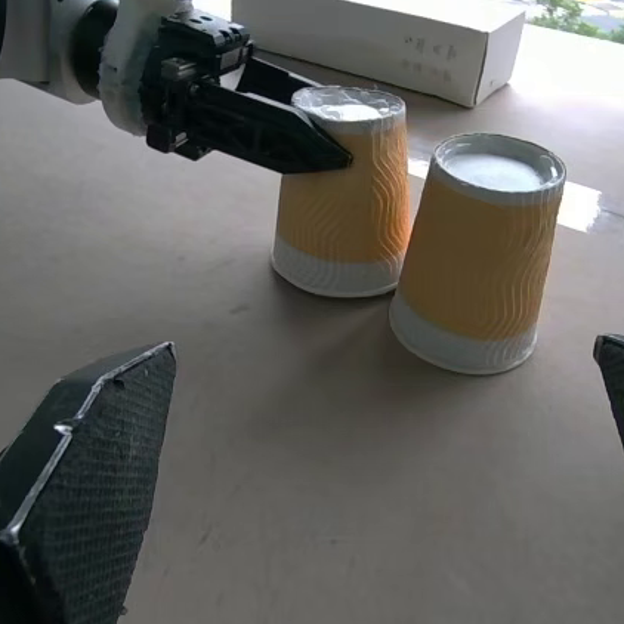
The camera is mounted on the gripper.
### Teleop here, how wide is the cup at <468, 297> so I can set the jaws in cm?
5.9cm

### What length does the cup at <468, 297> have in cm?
10.5cm

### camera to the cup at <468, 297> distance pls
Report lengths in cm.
24.6cm

